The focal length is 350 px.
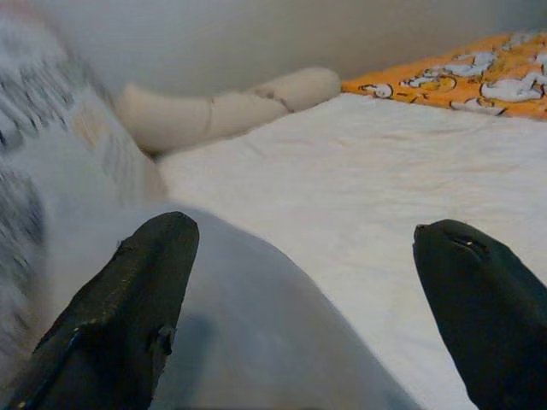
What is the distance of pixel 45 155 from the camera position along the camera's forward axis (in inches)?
12.46

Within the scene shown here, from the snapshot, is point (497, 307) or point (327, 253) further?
point (327, 253)

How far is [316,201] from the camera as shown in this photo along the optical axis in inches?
25.23

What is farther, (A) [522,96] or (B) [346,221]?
(A) [522,96]

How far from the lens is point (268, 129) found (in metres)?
1.041

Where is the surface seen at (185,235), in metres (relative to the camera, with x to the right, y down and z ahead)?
(-0.024, 0.008, 0.095)

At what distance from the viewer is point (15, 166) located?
26.1 centimetres

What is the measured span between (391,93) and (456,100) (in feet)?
0.690

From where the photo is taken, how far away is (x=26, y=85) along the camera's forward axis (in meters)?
0.372

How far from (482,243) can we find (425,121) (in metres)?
0.864

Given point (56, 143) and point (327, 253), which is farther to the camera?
point (327, 253)

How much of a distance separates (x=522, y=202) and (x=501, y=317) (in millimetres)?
543

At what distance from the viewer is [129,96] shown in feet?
3.135

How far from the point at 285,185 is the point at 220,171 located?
0.207 meters

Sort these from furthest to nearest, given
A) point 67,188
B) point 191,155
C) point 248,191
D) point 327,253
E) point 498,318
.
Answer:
1. point 191,155
2. point 248,191
3. point 327,253
4. point 67,188
5. point 498,318

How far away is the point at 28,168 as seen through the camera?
0.276m

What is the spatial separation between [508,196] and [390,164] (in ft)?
0.748

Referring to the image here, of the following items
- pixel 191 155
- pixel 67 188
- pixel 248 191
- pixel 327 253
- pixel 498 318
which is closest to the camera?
pixel 498 318

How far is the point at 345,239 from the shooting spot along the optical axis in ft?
1.721

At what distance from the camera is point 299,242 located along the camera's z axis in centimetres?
54.4

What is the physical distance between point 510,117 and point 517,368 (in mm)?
878

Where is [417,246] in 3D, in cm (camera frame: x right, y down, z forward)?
(4.2, 1.2, 10.2)

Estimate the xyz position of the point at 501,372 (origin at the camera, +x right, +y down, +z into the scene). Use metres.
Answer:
(0.044, 0.033, 0.068)
